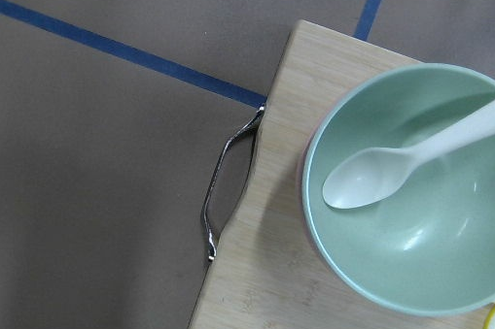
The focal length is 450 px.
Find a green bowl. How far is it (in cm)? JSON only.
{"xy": [427, 250], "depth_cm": 28.3}
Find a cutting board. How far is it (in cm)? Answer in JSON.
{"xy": [275, 312], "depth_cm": 31.5}
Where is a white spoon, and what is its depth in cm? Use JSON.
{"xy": [372, 173], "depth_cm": 27.6}
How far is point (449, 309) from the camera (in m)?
0.242
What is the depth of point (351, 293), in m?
0.316
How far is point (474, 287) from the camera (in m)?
0.250
